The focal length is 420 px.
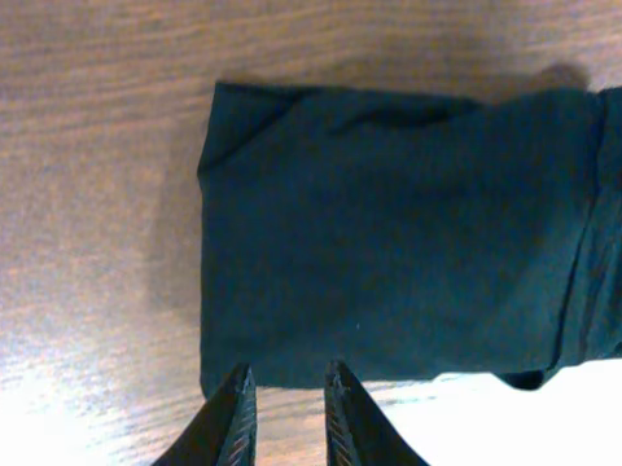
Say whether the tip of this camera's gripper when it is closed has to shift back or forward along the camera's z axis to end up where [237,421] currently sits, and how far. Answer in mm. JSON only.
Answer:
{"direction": "back", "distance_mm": 28}

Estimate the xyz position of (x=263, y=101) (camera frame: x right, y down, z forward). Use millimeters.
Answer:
(-21, -58, 186)

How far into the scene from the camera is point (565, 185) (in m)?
0.184

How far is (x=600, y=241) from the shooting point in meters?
0.191

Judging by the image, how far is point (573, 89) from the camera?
192 mm

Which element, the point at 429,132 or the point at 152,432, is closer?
the point at 429,132

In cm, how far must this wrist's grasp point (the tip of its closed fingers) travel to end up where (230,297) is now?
7.6

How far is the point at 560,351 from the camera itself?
0.638 feet

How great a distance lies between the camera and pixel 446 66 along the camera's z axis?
0.204 metres

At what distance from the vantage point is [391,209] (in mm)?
170

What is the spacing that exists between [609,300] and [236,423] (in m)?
0.199

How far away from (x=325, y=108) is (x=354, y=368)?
0.106 meters

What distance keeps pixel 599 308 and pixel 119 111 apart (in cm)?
23.5

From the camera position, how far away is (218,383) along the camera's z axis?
0.556 feet

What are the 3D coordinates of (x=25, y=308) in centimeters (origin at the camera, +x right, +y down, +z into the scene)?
(-13.6, 3.6, 19.2)

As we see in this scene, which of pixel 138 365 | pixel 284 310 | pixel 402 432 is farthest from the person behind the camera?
pixel 402 432

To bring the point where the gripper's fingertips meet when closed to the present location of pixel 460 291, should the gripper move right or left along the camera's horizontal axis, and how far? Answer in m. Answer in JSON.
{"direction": "right", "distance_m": 0.066}

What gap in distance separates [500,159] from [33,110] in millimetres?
204

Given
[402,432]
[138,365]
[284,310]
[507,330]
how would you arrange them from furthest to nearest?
[402,432] → [138,365] → [507,330] → [284,310]

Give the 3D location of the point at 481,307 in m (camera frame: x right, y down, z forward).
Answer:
(0.071, 0.031, 0.179)

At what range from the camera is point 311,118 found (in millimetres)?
171

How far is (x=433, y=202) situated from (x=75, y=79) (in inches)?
6.39

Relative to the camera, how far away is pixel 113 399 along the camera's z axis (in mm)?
208

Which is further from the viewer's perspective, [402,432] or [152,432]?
[402,432]

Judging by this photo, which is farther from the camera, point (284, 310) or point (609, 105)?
point (609, 105)

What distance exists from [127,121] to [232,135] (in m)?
0.049

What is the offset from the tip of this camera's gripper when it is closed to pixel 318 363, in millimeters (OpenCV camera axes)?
(8, 18, 72)
